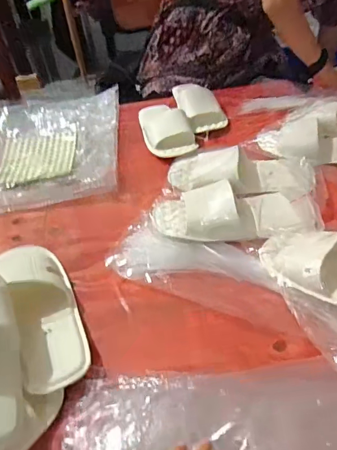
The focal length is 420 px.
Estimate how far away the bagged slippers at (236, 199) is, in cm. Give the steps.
Edge pixels: (153, 205), (315, 183)
True size ≈ 28.8 cm
Apparent size = sqrt((315 - 153)^2 + (205 - 183)^2) = 163 px
Distance = focal length * true size / apparent size = 420 * 28.8 / 163 = 74.2 cm
